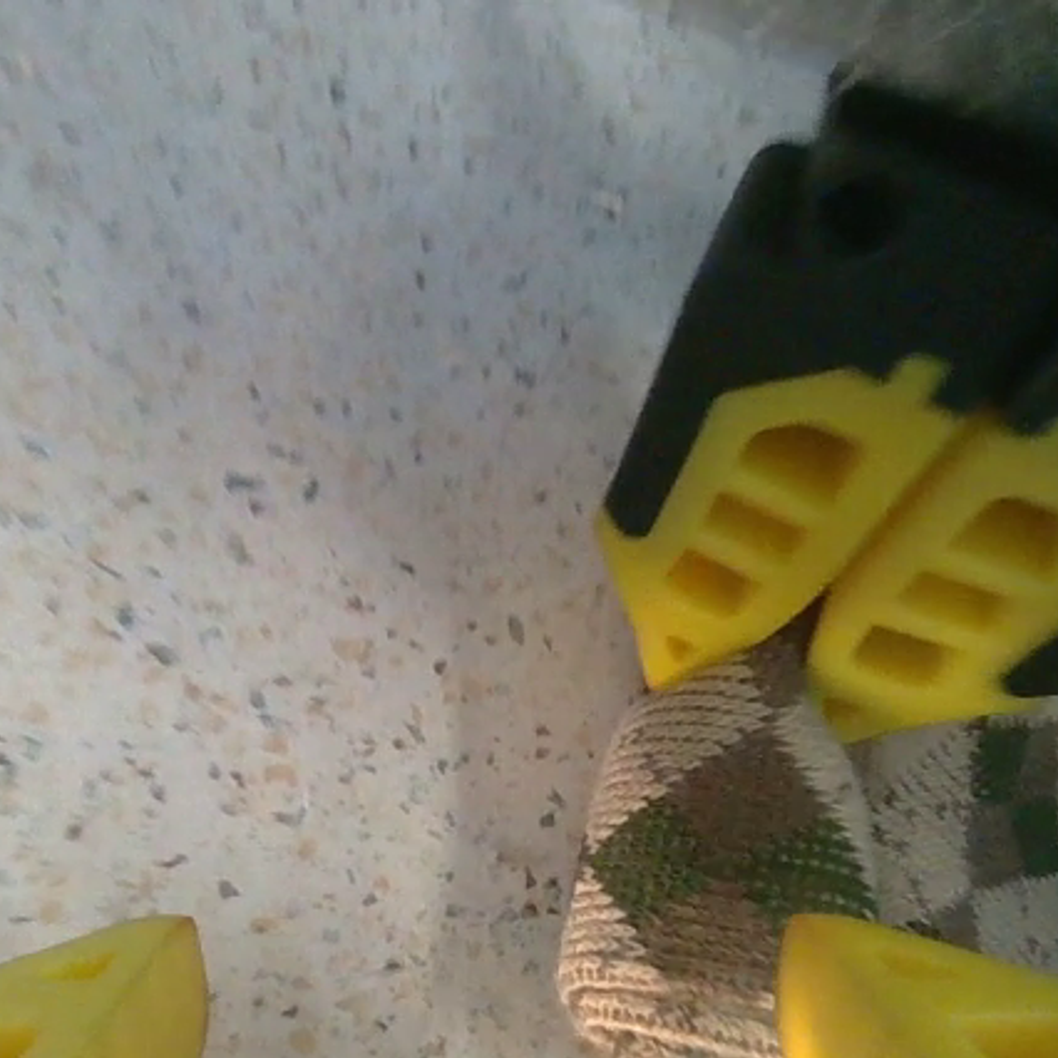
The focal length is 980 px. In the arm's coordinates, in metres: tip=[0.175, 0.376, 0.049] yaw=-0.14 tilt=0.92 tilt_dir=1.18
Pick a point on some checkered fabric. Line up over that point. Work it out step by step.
Checkered fabric: pixel (979, 833)
Spot straight below the gripper: (399, 988)
Gap right in the image: about 0.086 m
Gap up in the image: about 0.022 m
Image right, in the arm's axes = (cos(yaw), sin(yaw)) = (cos(-0.14), sin(-0.14)) = (0.990, -0.140)
Image up, in the arm's axes = (-sin(yaw), cos(yaw)) = (0.140, 0.990)
Move = gap right * image right + gap up * image up = 0.086 * (0.990, -0.140) + 0.022 * (0.140, 0.990) = (0.088, 0.010) m
Target = tip + move = (0.175, 0.376) + (0.088, 0.010) = (0.263, 0.386) m
Distance to move = sqrt(0.088^2 + 0.010^2) = 0.089 m
Already lined up (within 0.02 m)? 0.089 >= 0.02, so no
